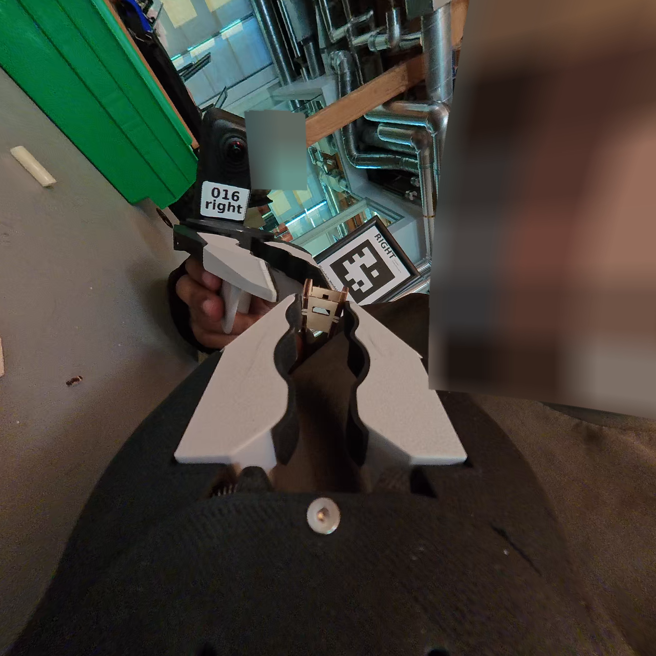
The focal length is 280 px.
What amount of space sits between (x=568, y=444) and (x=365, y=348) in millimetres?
207

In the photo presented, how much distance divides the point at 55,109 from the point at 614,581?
56.8 centimetres

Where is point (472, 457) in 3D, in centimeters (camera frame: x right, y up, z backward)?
(3.4, -3.0, -6.4)

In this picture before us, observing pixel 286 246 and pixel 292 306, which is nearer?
pixel 292 306

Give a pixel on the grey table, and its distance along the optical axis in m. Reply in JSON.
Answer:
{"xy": [71, 284], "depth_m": 0.179}

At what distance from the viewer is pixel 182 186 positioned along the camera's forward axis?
34.5cm

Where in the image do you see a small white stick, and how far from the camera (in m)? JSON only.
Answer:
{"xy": [32, 170], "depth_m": 0.200}

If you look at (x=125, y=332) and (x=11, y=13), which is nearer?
(x=125, y=332)

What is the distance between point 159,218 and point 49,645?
1.601ft

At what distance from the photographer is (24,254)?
0.158 metres

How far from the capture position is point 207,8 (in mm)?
4569

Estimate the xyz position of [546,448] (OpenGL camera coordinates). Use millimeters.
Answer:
(160, -88, -201)

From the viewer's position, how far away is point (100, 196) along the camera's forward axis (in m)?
0.283

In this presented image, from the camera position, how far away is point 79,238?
212mm

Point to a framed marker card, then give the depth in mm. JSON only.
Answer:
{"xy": [365, 266], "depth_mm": 866}

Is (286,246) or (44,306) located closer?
(44,306)

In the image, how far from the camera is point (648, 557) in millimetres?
155

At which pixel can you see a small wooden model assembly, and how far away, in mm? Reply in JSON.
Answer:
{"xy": [322, 311], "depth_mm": 145}

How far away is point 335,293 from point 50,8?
357 mm

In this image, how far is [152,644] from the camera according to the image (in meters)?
0.037

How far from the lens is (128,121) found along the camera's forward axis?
0.292 m
